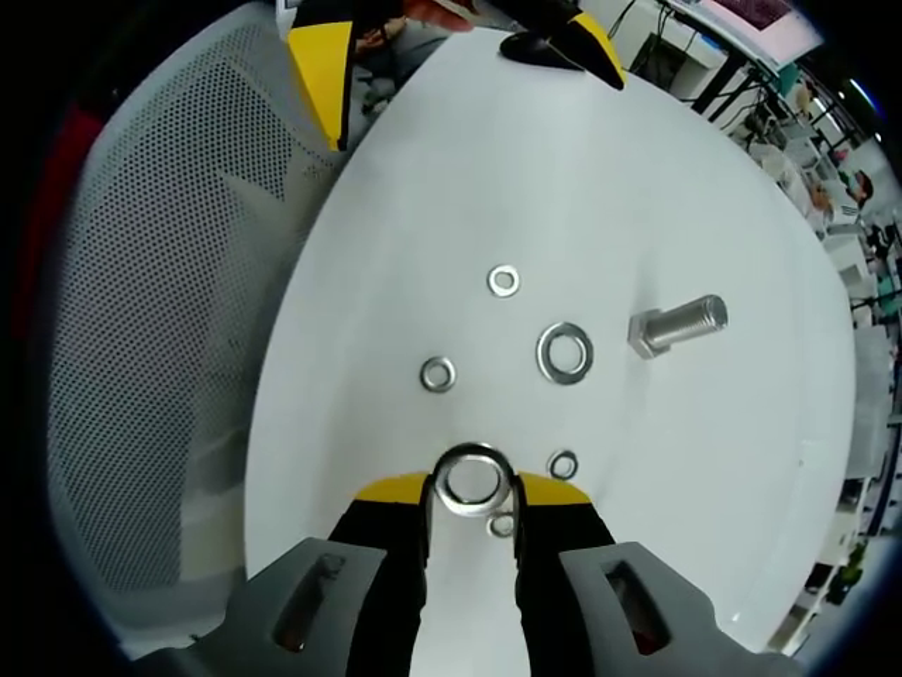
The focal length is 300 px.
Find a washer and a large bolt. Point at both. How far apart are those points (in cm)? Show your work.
Washer: pixel (558, 330), depth ≈ 17.0 cm
Large bolt: pixel (656, 330), depth ≈ 15.1 cm
Gap across the image ≈ 5.9 cm
Depth gap = 17.0 - 15.1 = 1.9 cm
Straight-line distance = sqrt(gap across the image^2 + depth gap^2) = sqrt(5.9^2 + 1.9^2) = 6.2 cm
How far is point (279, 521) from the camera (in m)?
0.142
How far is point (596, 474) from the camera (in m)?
0.158
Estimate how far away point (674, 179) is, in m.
0.203
